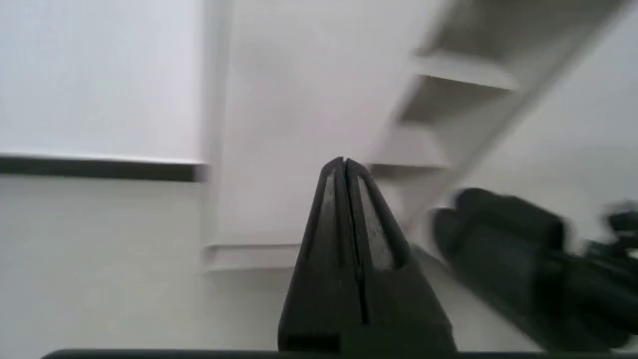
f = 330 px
Operator: Could you estimate how far the surface at <474, 132> is from the camera? Measure in cm.
Robot: around 60.9 cm
Operator: How far is the surface at <496, 110> from me, looking through this camera? Measure in cm.
Robot: around 57.6 cm
Operator: In the actual world, the surface at <474, 132> is how far from the surface at <496, 110>? Measure in cm.
Robot: around 5.4 cm
